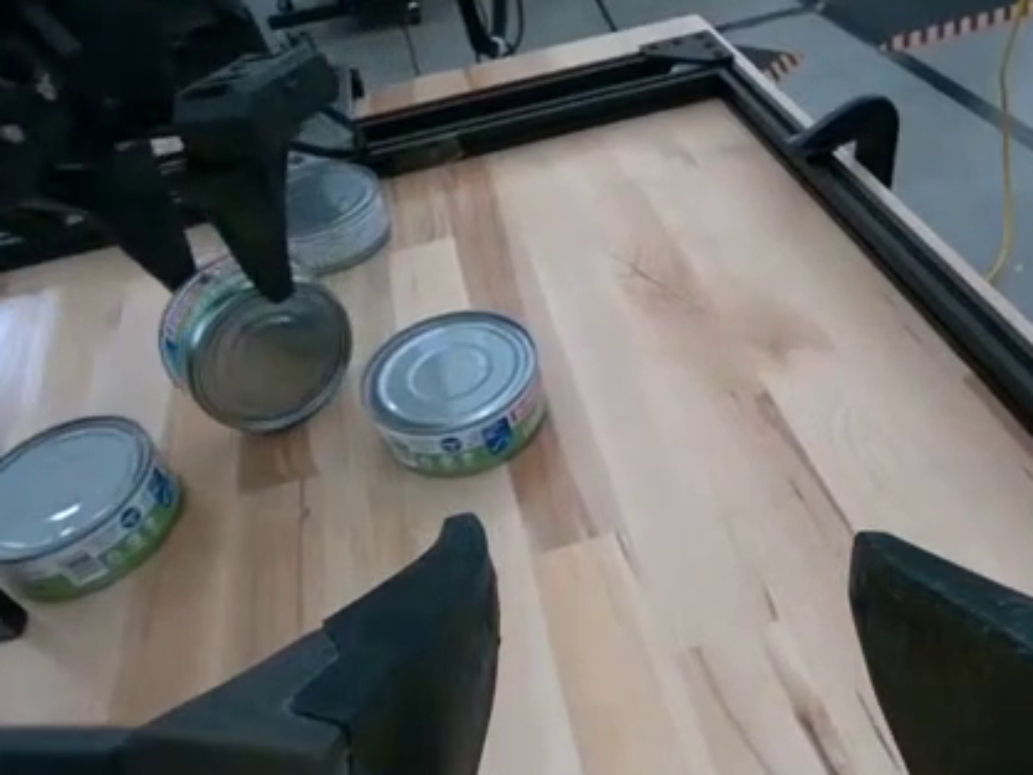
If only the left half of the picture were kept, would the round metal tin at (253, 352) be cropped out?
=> no
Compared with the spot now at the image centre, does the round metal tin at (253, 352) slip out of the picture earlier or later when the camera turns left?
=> later
